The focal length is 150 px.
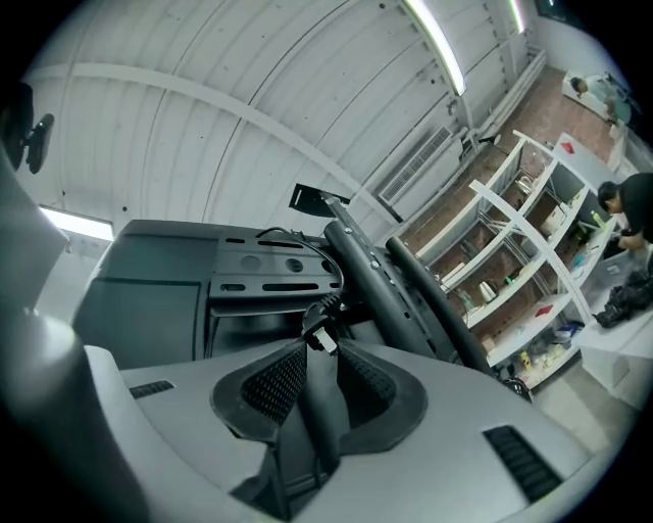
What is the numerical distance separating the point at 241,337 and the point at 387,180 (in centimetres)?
229.3

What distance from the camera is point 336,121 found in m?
1.172

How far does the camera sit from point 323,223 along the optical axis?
2094 mm

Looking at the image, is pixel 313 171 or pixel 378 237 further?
pixel 378 237

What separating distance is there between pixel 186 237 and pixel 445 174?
2732 mm

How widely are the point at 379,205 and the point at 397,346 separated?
2031 mm

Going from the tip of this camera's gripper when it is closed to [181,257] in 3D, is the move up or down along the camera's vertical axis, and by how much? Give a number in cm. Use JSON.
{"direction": "up", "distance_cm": 6.1}

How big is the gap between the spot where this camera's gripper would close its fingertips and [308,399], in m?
0.137

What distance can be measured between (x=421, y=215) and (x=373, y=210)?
2.495ft

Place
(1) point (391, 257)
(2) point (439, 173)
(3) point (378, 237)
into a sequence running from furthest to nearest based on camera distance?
(3) point (378, 237)
(2) point (439, 173)
(1) point (391, 257)

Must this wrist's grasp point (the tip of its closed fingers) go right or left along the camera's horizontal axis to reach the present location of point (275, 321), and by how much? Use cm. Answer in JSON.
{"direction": "left", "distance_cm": 7.8}

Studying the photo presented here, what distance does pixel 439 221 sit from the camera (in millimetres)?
1888

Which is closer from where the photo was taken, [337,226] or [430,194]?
[337,226]

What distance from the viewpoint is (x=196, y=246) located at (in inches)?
11.56

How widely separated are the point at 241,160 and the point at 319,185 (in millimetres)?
863

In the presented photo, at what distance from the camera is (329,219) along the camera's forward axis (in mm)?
2066

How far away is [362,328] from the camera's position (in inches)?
10.44

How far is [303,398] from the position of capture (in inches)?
6.35

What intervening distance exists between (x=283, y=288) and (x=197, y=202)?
177.8 cm

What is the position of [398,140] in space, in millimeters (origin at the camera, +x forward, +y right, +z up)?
(1476, 888, 1462)

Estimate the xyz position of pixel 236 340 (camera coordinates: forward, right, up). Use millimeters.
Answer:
(202, -134, -120)

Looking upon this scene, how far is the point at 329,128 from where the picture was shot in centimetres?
121.2

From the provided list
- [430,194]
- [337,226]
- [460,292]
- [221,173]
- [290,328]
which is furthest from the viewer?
[430,194]

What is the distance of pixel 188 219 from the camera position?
53.11 inches

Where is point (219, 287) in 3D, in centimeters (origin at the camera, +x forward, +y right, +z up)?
(16.4, -12.5, -3.1)

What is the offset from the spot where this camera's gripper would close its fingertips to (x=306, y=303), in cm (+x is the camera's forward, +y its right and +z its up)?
(11.4, -1.9, -0.8)
